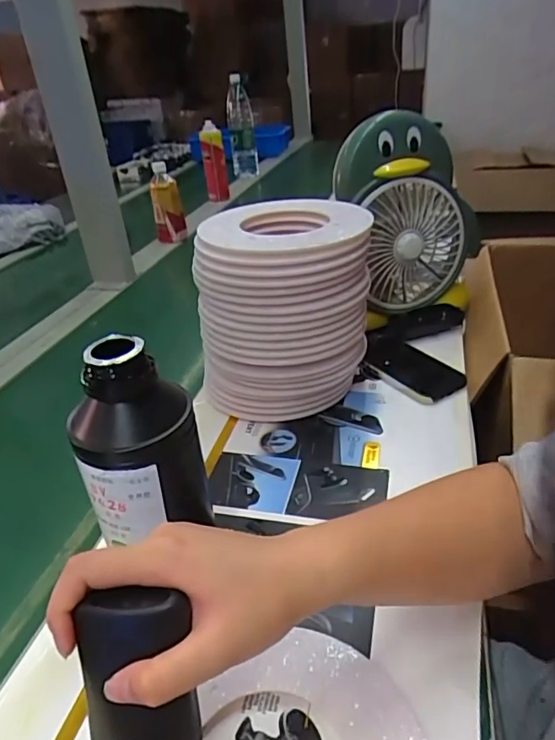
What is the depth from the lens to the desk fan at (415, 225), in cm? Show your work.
Edge pixels: (370, 116), (433, 304)
Actual span across the view: about 29.5 cm
Apparent span = sqrt((433 - 370)^2 + (304 - 116)^2) = 198 px
Focal length: about 530 px
Depth = focal length * actual span / apparent span = 530 * 29.5 / 198 = 79.0 cm
